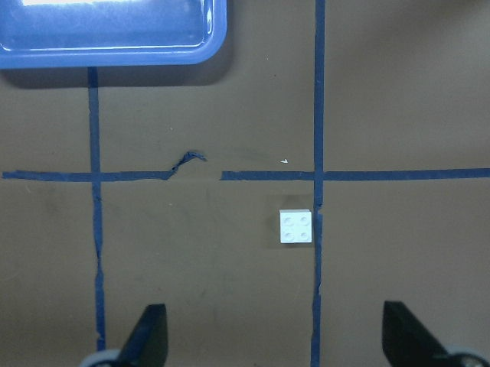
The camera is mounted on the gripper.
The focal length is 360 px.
Tell me the end-effector-frame translation to the blue tray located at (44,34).
Answer:
22.3cm left, 18.9cm up and 23.0cm forward to reach the blue tray.
Give the depth of the block relative to the camera.
Answer:
Depth: 36.2cm.
Relative to my fingertips, how far to the side is the block?
Answer:
Should be 3.7cm right.
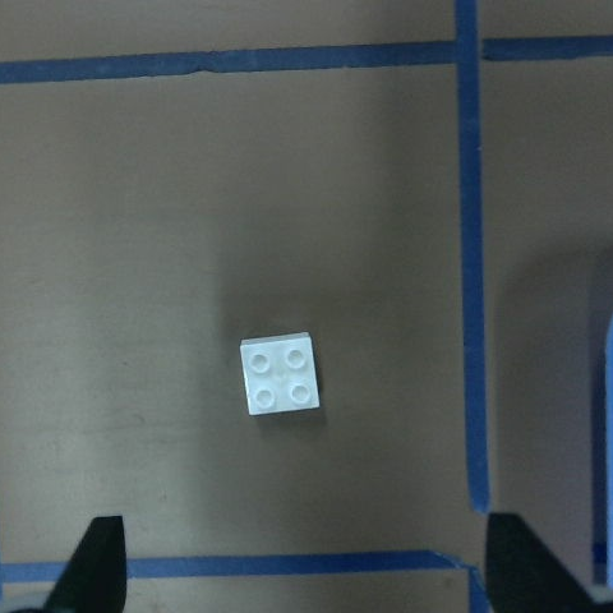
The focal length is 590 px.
Tell me the end-effector-frame translation to the block.
Answer:
0.6cm left, 2.1cm up and 10.6cm forward to reach the block.
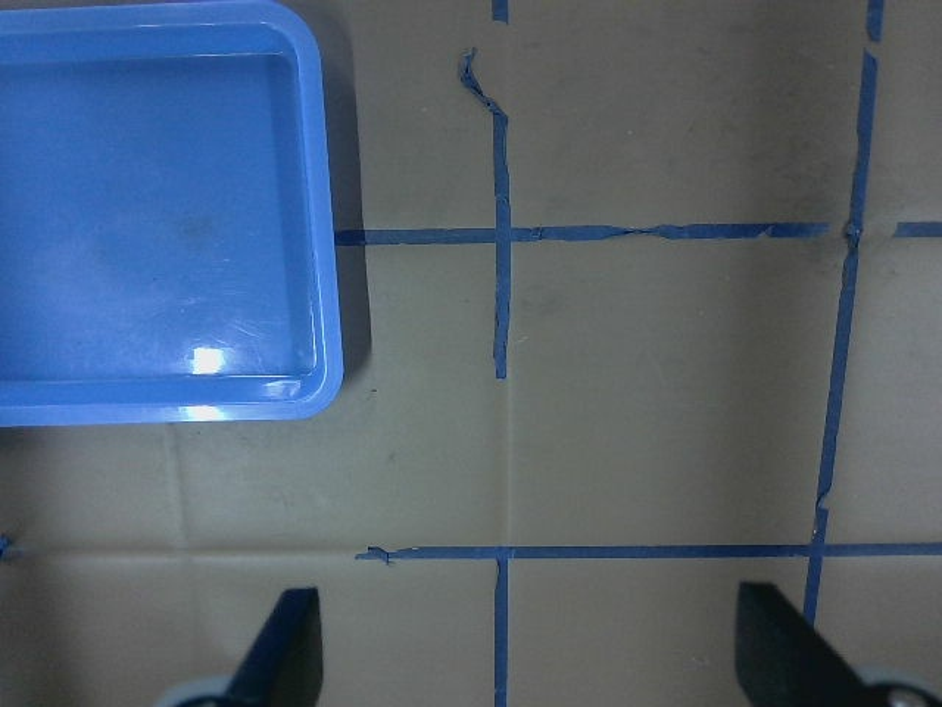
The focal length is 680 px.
Tell me the end-effector-frame translation to the blue tray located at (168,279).
Answer:
22.6cm left, 7.4cm up and 32.5cm forward to reach the blue tray.
